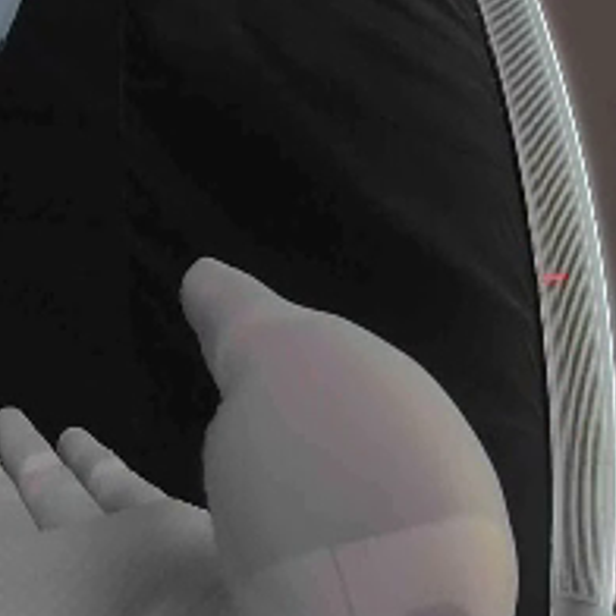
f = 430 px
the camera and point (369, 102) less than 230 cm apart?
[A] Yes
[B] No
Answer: A
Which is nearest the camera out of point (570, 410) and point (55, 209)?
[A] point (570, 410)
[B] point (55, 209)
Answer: B
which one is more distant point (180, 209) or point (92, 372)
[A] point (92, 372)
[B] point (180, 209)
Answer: B
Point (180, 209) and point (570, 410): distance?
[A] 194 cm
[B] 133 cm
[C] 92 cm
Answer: B
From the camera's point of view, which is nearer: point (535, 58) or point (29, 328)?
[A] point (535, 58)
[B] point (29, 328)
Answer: B
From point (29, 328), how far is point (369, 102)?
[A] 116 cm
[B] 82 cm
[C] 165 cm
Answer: B
